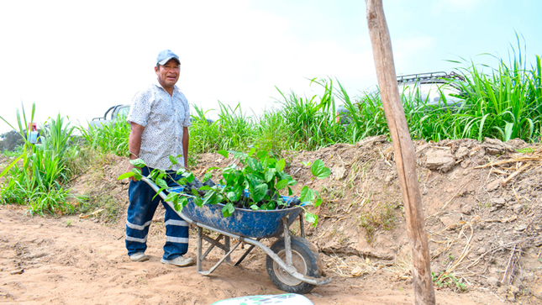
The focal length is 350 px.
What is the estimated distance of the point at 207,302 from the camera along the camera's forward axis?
2.51 meters

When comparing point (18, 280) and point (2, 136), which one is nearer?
point (18, 280)

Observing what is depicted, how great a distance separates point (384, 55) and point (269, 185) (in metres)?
1.23

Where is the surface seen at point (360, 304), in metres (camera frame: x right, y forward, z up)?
(0.64, 2.48, -1.09)

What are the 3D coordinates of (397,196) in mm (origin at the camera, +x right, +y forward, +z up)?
(1330, 3656, -461)

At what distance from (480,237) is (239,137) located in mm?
3698

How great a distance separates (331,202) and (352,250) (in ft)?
2.14

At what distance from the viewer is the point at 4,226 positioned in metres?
4.41

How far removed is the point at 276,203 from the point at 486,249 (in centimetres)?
190

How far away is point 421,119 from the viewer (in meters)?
4.41

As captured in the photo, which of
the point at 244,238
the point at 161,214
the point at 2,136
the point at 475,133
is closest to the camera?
the point at 244,238

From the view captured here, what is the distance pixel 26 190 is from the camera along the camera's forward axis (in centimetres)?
565

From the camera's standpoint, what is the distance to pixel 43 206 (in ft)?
17.5

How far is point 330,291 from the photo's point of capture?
2781mm

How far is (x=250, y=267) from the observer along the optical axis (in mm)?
3379

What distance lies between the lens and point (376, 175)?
12.9 ft

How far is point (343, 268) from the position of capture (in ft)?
10.9

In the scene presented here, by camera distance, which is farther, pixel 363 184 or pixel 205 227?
pixel 363 184

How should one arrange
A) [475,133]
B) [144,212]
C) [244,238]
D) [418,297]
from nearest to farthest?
[418,297]
[244,238]
[144,212]
[475,133]

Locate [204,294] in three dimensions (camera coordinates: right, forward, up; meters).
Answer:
(-0.50, 2.60, -1.06)

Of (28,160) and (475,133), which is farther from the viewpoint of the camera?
(28,160)

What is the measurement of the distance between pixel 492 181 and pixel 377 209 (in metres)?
1.13

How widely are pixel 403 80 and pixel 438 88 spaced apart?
1858 millimetres
